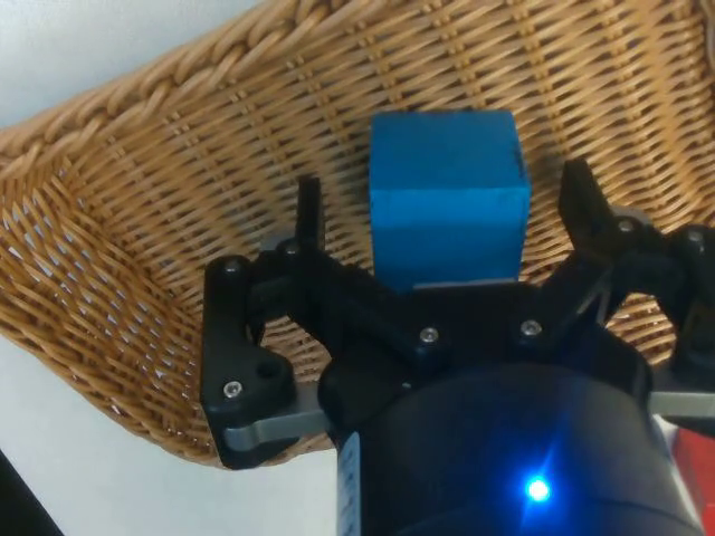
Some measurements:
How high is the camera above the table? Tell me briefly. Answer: The camera is 23.5 centimetres above the table.
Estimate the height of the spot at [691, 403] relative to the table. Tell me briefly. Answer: The spot at [691, 403] is 14.4 centimetres above the table.
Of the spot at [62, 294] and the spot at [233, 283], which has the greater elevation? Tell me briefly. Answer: The one that's higher is the spot at [233, 283].
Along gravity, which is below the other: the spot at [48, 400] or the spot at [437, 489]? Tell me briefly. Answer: The one that's lower is the spot at [48, 400].
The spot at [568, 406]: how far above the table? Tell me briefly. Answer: Relative to the table, the height of the spot at [568, 406] is 16.4 centimetres.
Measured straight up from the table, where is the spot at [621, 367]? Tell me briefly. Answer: Measured up from the table, the spot at [621, 367] is at 14.6 centimetres.
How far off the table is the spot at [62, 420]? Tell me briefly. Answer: Relative to the table, the height of the spot at [62, 420] is 0.0 centimetres.
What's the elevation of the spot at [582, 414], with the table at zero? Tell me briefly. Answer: Measured up from the table, the spot at [582, 414] is at 16.6 centimetres.
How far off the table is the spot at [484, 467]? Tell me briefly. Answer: The spot at [484, 467] is 17.7 centimetres above the table.
